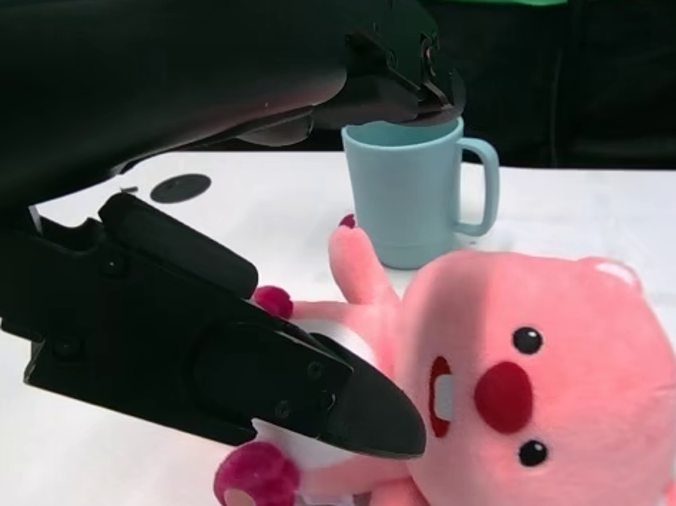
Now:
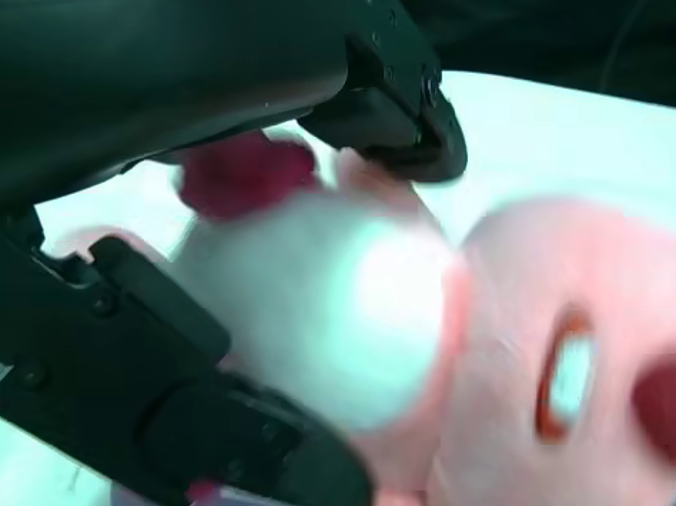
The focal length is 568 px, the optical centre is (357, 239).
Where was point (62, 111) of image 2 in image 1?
on the gripper
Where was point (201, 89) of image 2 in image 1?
on the gripper
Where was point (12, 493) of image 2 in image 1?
out of view
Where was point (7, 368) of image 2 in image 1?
on the gripper
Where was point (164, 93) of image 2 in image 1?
on the gripper
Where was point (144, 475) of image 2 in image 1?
on the gripper
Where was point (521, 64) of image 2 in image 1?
out of view
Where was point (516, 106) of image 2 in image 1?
out of view
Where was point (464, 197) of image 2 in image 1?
out of view
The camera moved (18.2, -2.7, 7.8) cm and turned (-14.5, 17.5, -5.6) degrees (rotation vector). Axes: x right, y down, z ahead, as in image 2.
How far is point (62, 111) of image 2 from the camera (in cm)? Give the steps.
Match in image 1: it moves with the camera, so can't triangulate
Depth ~ 6.1 cm
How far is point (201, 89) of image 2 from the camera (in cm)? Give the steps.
Match in image 1: it moves with the camera, so can't triangulate
Depth ~ 7.1 cm
